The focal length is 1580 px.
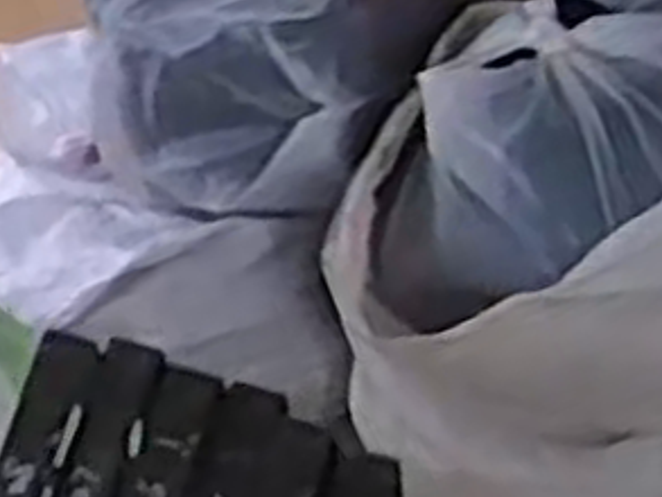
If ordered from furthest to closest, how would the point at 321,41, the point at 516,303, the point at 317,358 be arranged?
1. the point at 317,358
2. the point at 321,41
3. the point at 516,303

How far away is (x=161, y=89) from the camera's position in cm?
186.1

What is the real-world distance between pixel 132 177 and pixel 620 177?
0.649 meters

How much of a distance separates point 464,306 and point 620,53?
314 millimetres

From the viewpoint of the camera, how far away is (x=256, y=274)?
1937mm

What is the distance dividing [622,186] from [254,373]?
1.924ft

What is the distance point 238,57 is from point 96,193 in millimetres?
400

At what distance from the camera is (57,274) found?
2.010m

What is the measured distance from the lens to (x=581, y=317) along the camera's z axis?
1.565 meters

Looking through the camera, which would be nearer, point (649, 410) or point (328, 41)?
point (649, 410)

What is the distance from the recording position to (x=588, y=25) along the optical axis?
176.0 centimetres

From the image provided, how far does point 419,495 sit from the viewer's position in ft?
6.133

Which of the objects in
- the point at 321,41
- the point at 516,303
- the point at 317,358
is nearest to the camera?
the point at 516,303

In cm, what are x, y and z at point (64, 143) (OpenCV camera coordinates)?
(-38.9, -15.3, 230.1)

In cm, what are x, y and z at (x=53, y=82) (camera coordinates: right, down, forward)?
(-40.9, -24.4, 232.3)

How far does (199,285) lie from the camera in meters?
1.955

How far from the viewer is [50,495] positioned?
848 millimetres

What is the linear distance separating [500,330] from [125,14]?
59.5cm

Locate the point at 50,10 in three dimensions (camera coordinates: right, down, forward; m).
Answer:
(-0.498, -0.423, 2.812)

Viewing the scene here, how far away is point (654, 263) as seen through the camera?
4.860 ft

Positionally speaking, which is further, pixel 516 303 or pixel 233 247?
pixel 233 247

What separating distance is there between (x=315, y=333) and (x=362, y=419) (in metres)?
0.132
